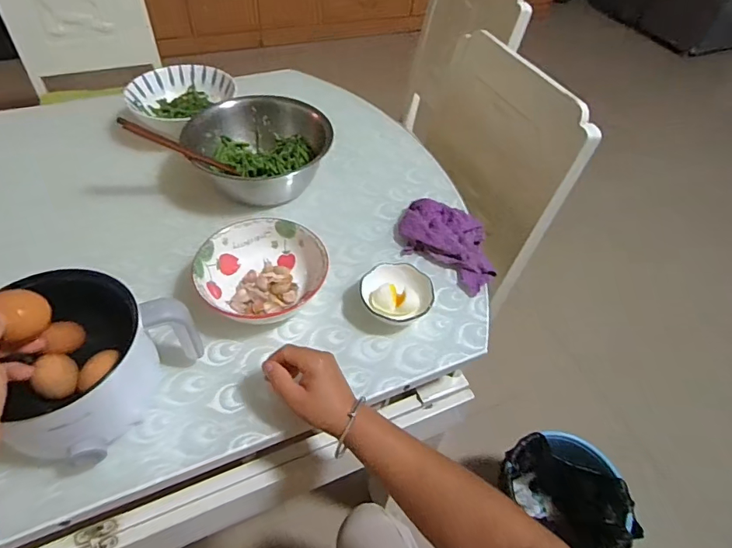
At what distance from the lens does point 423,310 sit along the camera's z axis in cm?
63.3

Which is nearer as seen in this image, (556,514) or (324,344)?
(324,344)

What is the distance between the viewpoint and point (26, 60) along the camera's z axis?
4.662 feet

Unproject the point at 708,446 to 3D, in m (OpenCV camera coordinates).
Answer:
(0.800, 0.404, 1.090)

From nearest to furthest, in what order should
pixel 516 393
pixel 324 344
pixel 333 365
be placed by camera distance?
pixel 333 365
pixel 324 344
pixel 516 393

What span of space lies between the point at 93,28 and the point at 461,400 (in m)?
1.563

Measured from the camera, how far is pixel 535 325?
131.6cm

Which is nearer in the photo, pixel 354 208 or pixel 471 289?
pixel 471 289

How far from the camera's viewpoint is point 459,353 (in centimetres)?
62.4

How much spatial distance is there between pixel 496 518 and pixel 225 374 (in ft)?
1.188

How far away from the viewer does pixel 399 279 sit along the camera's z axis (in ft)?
2.155

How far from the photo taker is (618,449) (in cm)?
127.5

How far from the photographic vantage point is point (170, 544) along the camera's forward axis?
3.468ft

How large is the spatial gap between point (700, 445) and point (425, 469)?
997 mm

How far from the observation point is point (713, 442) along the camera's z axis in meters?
1.078

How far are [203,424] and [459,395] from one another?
0.371 metres

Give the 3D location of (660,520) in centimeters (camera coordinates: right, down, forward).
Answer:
(72.5, 60.8, 115.0)

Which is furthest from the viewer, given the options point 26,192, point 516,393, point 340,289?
point 516,393

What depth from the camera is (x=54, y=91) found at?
150.9 cm

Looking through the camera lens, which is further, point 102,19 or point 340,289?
point 102,19

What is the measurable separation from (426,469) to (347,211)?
0.474m

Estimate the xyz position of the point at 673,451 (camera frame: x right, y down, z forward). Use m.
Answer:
(0.768, 0.444, 1.166)

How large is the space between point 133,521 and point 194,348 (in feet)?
0.757
